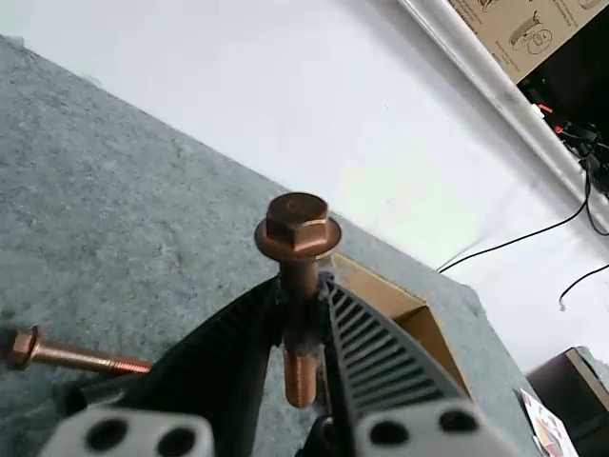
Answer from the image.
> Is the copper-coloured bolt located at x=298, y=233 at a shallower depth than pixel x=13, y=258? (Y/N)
Y
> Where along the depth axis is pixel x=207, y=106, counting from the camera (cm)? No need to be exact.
44 cm
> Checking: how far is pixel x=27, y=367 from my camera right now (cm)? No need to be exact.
19 cm
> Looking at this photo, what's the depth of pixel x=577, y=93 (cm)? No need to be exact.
71 cm
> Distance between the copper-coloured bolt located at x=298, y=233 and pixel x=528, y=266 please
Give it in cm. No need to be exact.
80 cm
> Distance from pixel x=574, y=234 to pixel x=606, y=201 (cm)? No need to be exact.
12 cm
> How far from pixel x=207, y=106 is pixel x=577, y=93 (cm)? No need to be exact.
62 cm
